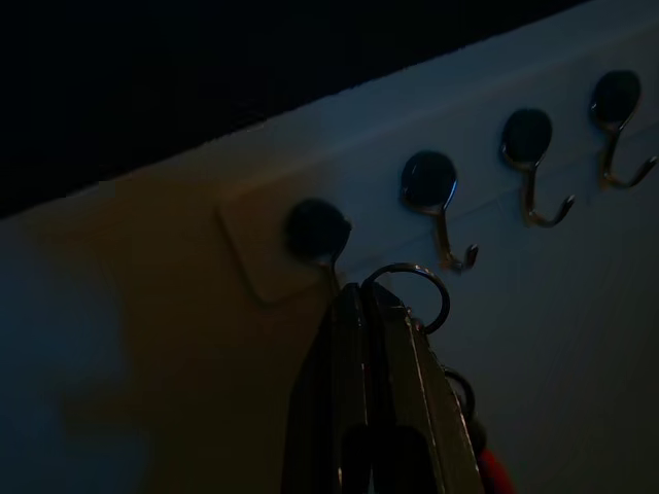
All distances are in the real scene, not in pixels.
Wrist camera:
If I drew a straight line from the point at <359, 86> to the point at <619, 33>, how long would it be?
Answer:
Somewhere around 100 mm.
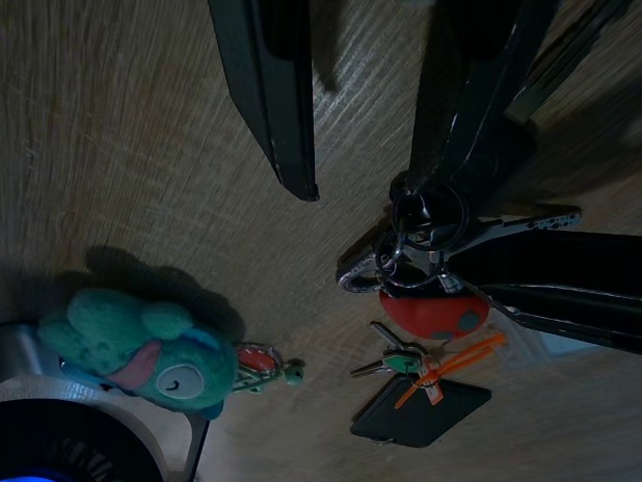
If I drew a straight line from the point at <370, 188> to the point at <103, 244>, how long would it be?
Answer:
Somewhere around 119 mm.
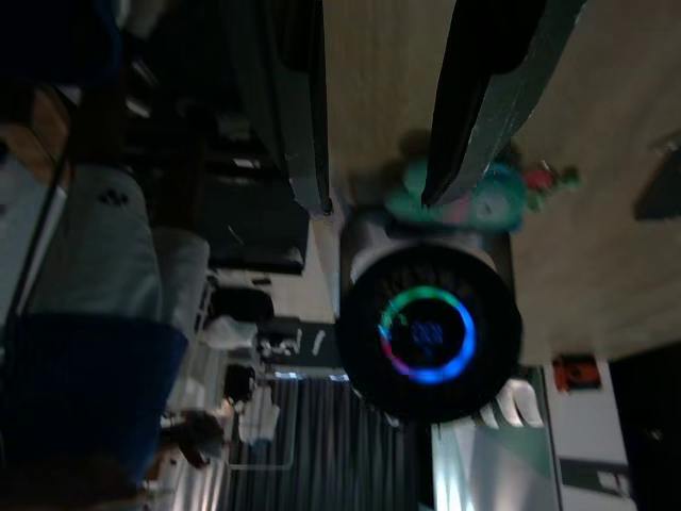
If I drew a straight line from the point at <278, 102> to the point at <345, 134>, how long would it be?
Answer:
Somewhere around 218 mm.
